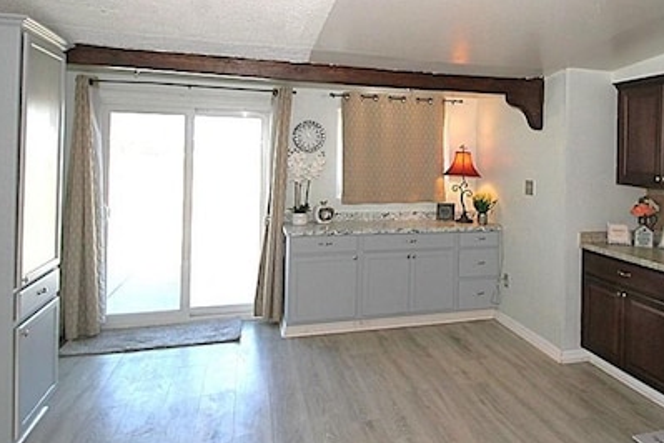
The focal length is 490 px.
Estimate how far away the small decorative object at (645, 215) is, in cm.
381.0
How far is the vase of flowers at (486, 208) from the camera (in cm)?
489.8
